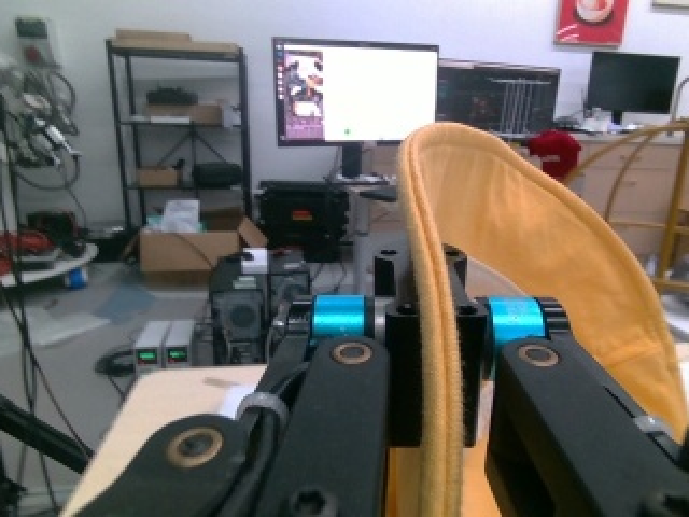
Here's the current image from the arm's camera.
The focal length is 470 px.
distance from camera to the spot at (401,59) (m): 1.7
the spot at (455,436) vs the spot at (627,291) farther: spot at (627,291)
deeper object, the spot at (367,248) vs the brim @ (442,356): spot at (367,248)
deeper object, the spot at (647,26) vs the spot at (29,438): spot at (647,26)
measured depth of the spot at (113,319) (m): 2.1
